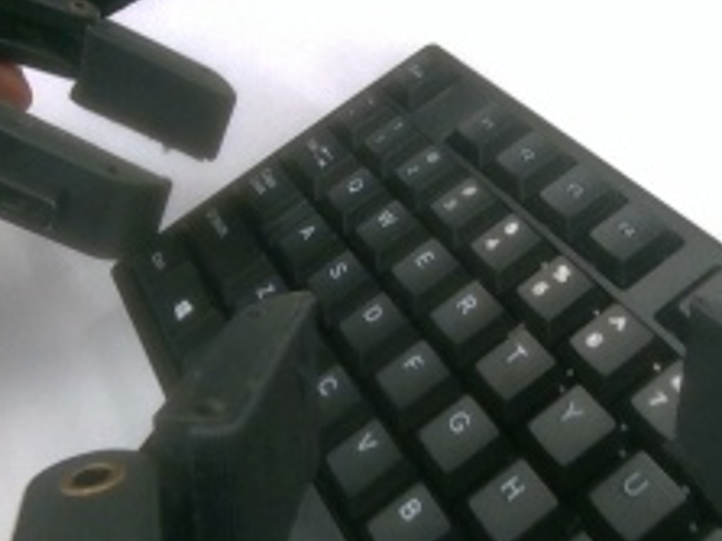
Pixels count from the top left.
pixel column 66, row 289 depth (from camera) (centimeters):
25.0
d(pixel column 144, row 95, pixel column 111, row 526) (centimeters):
16.1
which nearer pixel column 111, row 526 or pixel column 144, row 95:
pixel column 111, row 526
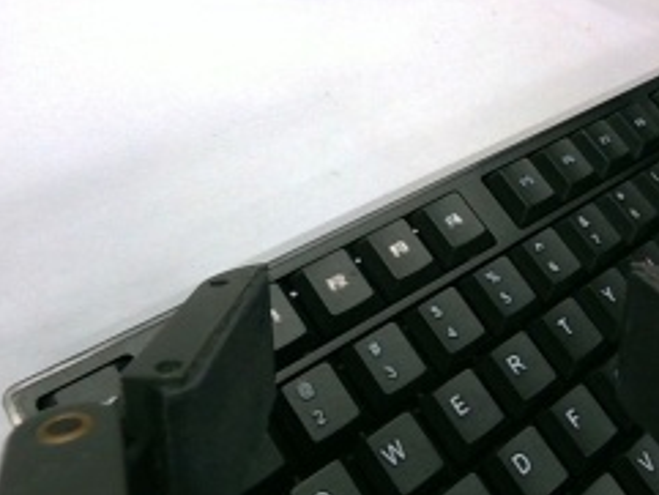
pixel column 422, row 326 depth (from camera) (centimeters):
14.2
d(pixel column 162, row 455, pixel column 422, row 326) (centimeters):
8.4
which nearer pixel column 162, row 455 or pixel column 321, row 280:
pixel column 162, row 455
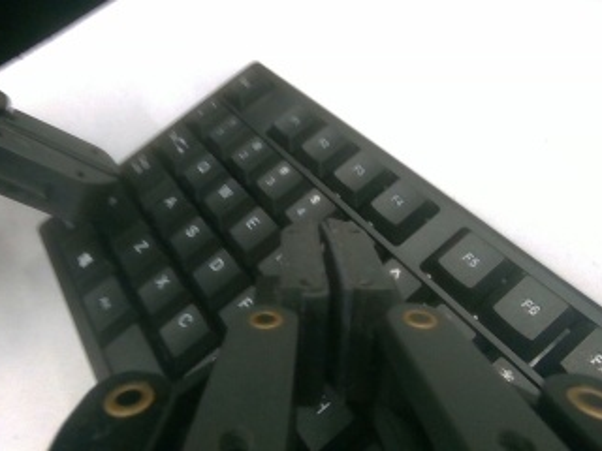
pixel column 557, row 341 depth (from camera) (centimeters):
10.5
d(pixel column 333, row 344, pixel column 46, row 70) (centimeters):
29.2
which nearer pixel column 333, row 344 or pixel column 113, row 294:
pixel column 333, row 344
